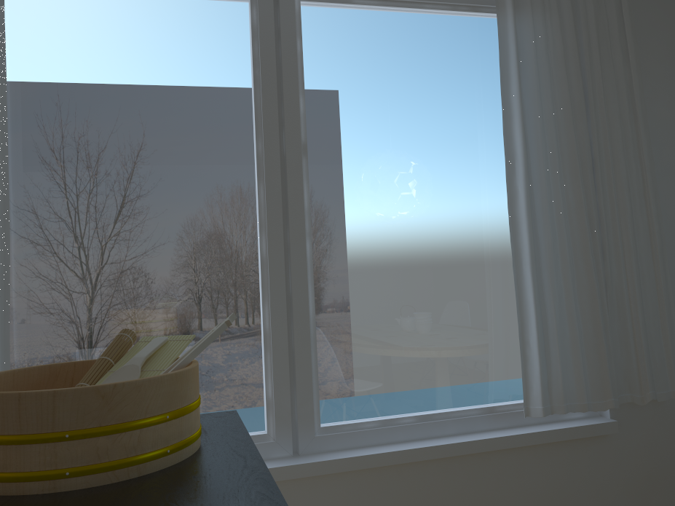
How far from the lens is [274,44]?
2.58 m

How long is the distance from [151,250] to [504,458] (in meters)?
1.64

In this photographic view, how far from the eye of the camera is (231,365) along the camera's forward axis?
2512 mm

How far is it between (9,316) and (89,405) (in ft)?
4.87

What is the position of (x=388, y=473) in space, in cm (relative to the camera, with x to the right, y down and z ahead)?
(20, 85, 255)

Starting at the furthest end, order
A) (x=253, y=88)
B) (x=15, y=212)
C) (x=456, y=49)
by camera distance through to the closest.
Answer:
(x=456, y=49)
(x=253, y=88)
(x=15, y=212)

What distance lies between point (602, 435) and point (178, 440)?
230 cm

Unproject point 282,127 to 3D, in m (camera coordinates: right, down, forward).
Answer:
(-0.23, -0.52, 2.62)

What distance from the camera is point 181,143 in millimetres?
2499

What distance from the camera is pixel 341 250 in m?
2.64

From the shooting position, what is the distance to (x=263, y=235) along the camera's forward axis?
2549mm

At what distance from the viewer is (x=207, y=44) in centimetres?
254

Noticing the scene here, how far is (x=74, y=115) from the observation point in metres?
2.40

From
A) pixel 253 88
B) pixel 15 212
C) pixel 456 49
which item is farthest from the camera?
pixel 456 49

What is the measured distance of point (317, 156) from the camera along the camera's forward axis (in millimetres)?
2635

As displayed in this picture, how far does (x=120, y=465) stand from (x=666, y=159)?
2832 millimetres

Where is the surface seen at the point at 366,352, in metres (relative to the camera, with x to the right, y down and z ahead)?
(0.12, 0.40, 2.65)

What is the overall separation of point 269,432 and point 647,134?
2090mm

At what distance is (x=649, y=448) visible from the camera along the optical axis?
9.38 feet

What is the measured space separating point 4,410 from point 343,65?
209cm

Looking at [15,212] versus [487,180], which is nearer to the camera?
[15,212]

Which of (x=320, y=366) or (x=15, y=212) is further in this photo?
(x=320, y=366)
